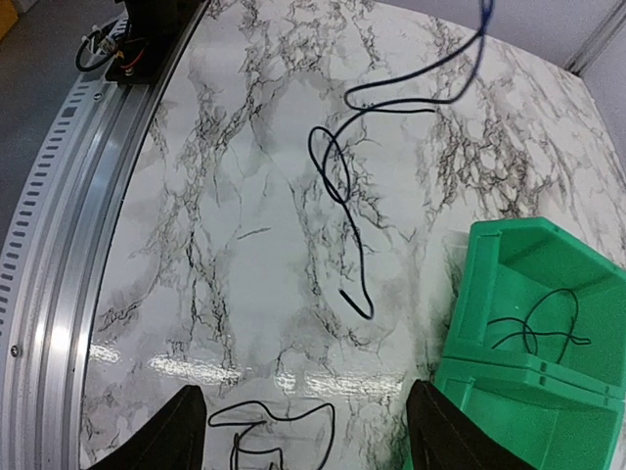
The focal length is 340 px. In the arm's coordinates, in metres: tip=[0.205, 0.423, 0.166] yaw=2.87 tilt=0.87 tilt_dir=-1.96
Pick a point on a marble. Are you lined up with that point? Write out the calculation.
Marble: pixel (233, 254)
Going straight down, the gripper lands at: (278, 384)
Gap right in the image ≈ -0.037 m
Gap up in the image ≈ 0.100 m
Image right, in the arm's axes = (cos(yaw), sin(yaw)) = (cos(2.87), sin(2.87)) = (-0.963, 0.268)
Image up, in the arm's axes = (-sin(yaw), cos(yaw)) = (-0.268, -0.963)
Move = gap right × image right + gap up × image up = -0.037 × (-0.963, 0.268) + 0.100 × (-0.268, -0.963) = (0.009, -0.106) m
Goal = tip + move = (0.205, 0.423) + (0.009, -0.106) = (0.214, 0.317) m
Length of the move = √(0.009² + (-0.106)²) = 0.106 m
Lined up (within 0.02 m)? 0.106 ≥ 0.02, so no
